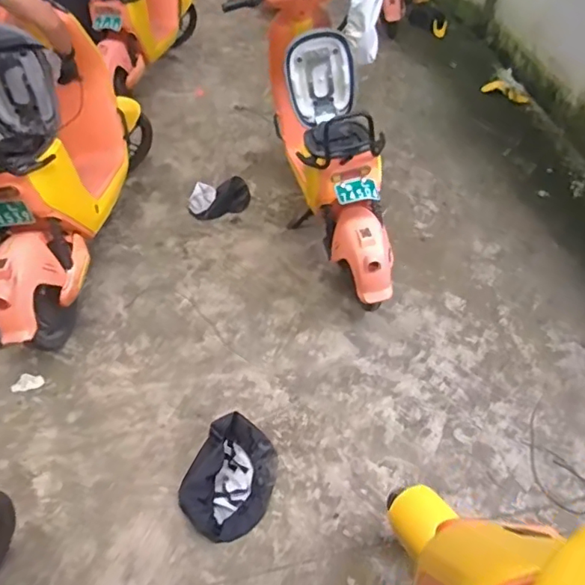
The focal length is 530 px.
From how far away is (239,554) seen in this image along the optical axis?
1423 mm

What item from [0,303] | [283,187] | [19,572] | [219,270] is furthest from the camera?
[283,187]

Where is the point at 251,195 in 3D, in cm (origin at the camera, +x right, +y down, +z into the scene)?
(-20.4, -48.5, 265.5)

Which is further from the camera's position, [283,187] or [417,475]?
[283,187]

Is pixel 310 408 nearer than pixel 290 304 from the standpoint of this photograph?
Yes

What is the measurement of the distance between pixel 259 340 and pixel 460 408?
75.7 cm

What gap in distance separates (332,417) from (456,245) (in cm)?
111.4

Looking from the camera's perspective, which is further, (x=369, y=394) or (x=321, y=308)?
(x=321, y=308)

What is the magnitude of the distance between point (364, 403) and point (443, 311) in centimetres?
59.0

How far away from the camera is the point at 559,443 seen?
5.685 ft

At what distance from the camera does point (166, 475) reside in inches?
62.94

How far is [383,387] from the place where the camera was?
187.8 centimetres

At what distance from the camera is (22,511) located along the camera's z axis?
1.467m

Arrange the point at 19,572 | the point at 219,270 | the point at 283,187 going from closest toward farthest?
the point at 19,572 → the point at 219,270 → the point at 283,187

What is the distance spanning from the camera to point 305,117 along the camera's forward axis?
207.6 cm

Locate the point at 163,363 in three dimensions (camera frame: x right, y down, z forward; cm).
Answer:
(-46.3, 25.4, 190.2)

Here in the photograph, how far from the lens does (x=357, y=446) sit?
5.574 ft

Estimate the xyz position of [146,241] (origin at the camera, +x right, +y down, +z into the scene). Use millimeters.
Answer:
(-651, -228, 2360)

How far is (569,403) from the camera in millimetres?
1952

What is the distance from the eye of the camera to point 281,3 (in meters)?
1.992

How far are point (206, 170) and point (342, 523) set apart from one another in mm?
1939

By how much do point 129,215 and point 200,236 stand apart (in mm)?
389

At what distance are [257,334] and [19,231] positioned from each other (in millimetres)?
891
